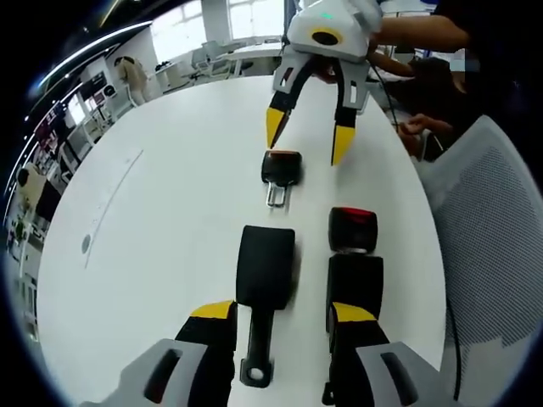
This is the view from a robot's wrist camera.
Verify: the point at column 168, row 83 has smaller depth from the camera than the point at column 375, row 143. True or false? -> false
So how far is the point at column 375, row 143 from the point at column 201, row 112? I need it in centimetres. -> approximately 40.4 centimeters
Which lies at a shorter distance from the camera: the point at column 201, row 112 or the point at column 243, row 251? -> the point at column 243, row 251
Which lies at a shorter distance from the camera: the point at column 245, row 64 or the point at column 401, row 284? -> the point at column 401, row 284
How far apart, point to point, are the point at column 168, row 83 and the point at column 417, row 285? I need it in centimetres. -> approximately 418.6 centimeters
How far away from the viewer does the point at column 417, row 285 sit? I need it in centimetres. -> approximately 15.9 centimeters
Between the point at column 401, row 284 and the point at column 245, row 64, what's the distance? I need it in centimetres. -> approximately 222.8 centimeters
